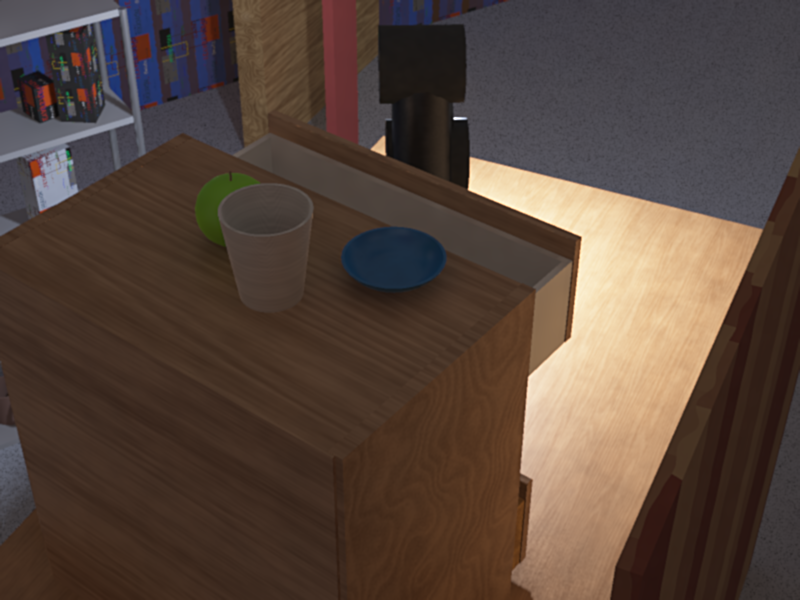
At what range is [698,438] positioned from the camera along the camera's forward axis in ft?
3.348

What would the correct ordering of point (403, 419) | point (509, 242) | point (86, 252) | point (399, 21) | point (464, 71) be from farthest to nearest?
point (399, 21) → point (464, 71) → point (509, 242) → point (86, 252) → point (403, 419)

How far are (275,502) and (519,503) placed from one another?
0.438 metres

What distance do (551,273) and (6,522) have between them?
177.1cm

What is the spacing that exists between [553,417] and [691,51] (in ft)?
9.518

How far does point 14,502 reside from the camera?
9.156 feet

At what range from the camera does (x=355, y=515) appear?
3.736ft

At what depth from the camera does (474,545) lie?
4.567 feet

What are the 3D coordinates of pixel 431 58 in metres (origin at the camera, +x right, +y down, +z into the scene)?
(0.041, -0.311, 1.684)

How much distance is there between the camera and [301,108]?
398.5 centimetres

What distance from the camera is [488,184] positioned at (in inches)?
90.92

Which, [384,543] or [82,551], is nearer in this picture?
[384,543]

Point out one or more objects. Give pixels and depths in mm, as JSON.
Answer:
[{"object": "bowl", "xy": [393, 259], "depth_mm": 1296}]

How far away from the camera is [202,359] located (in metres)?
1.181

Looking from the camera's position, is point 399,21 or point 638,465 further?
point 399,21

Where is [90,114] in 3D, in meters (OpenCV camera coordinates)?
(-0.621, -0.372, 2.621)

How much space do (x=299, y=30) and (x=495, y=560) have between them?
103.97 inches

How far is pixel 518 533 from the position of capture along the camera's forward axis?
156.3 centimetres
